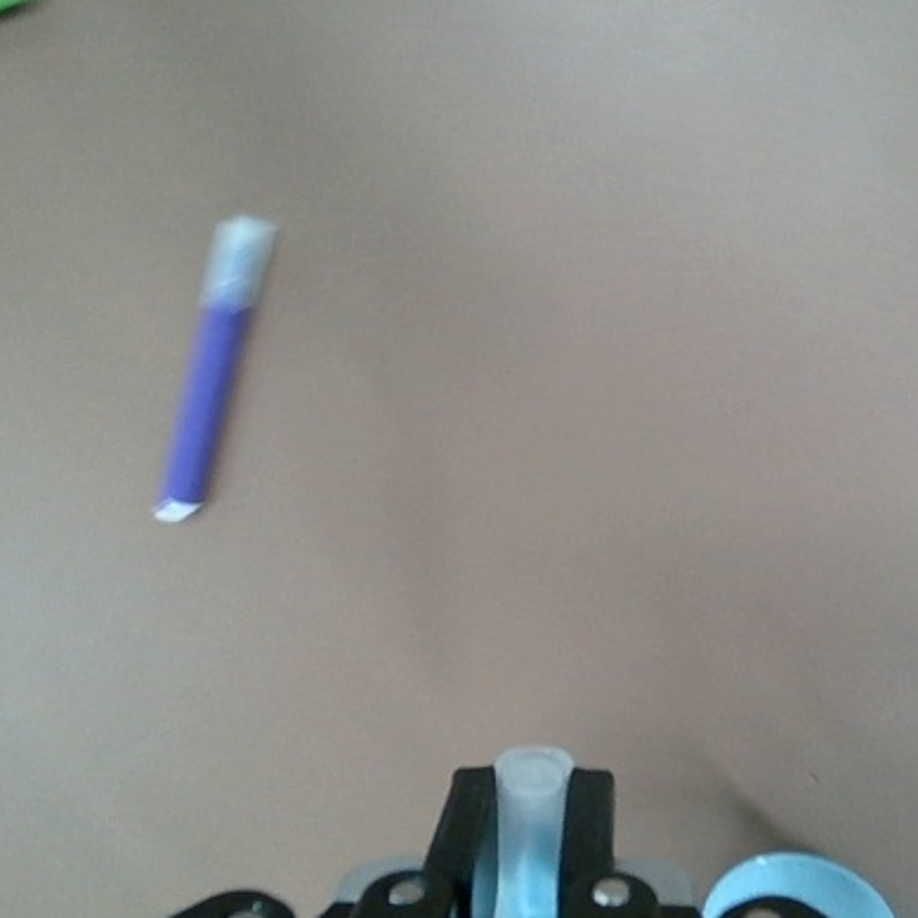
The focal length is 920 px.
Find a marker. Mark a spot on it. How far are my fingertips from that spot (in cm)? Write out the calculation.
Where the fingertips would meet: pixel (538, 829), depth ≈ 16.4 cm
Marker: pixel (244, 239), depth ≈ 37.0 cm
Forward = object depth - fingertip depth = 37.0 - 16.4 = 20.6 cm
Right of the fingertips ≈ -13.3 cm
Down from the fingertips ≈ -16.4 cm
Total distance = √(forward² + right² + down²) = √(20.6² + (-13.3)² + (-16.4)²) = 29.5 cm
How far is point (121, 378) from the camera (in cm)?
40.3
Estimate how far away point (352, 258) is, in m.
0.364
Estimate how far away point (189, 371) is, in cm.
39.2
